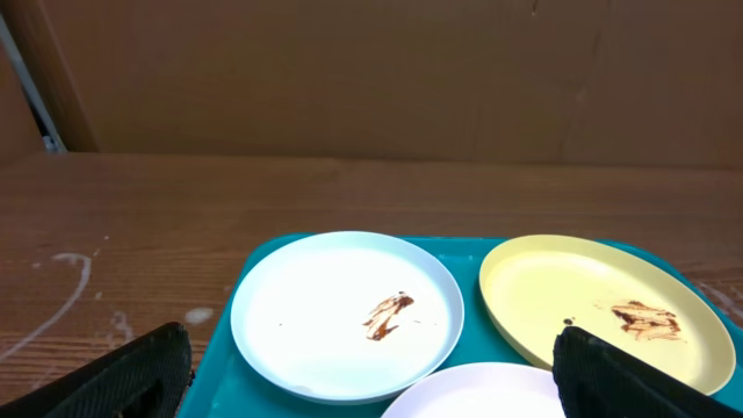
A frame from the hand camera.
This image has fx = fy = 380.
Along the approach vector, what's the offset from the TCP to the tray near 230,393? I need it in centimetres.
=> 10.4 cm.
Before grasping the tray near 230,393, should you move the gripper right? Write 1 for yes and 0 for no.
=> 0
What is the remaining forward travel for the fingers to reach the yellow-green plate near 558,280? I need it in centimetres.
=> 22.6 cm.
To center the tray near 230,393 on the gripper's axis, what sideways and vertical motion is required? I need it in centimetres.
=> 9.7 cm to the left, 15.3 cm down.
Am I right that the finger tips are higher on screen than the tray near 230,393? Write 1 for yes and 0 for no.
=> 1.
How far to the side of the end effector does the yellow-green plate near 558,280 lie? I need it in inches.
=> 7.1 in to the right.
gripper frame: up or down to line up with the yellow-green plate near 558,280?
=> Down.
